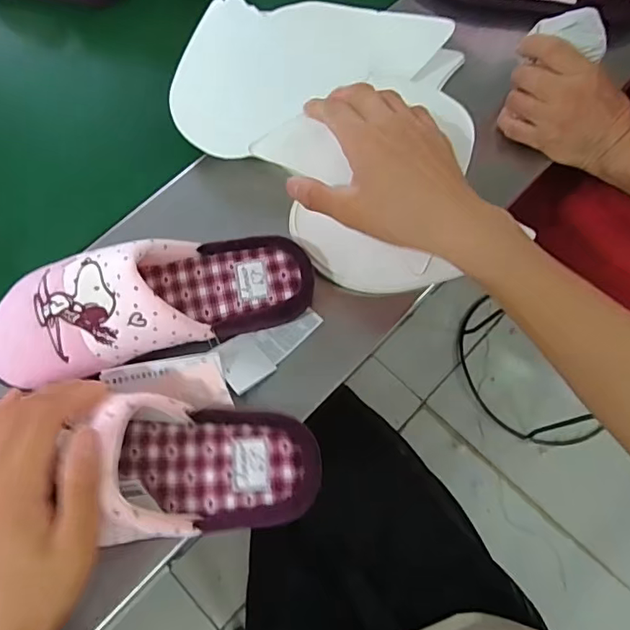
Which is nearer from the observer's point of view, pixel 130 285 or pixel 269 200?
pixel 130 285

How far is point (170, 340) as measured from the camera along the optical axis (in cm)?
36.4

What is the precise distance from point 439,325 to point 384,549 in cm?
69.7

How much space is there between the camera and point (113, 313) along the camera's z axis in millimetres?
342

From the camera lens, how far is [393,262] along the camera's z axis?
427 mm

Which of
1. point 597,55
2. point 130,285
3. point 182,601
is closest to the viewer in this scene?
point 130,285

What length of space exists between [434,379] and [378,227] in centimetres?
84.3

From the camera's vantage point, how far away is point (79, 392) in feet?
1.007

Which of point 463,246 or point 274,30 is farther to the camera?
point 274,30

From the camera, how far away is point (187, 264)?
40.4 centimetres

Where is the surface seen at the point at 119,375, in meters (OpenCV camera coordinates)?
(-0.153, 0.047, 0.381)

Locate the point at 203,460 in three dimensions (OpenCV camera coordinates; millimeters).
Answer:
(-79, 101, 350)

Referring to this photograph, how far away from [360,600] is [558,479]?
2.437 feet

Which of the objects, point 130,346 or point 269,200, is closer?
point 130,346

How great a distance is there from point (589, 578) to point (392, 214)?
39.00 inches

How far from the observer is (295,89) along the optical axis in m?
0.482

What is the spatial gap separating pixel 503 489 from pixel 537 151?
0.792 meters

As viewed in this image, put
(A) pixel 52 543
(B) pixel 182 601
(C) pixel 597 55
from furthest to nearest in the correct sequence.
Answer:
(B) pixel 182 601, (C) pixel 597 55, (A) pixel 52 543

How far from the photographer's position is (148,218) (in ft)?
1.467

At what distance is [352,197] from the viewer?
35.2 cm

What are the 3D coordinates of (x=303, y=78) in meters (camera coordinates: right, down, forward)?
(-0.013, -0.230, 0.483)

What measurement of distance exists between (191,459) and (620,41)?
595mm

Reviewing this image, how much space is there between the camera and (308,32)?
1.602 ft
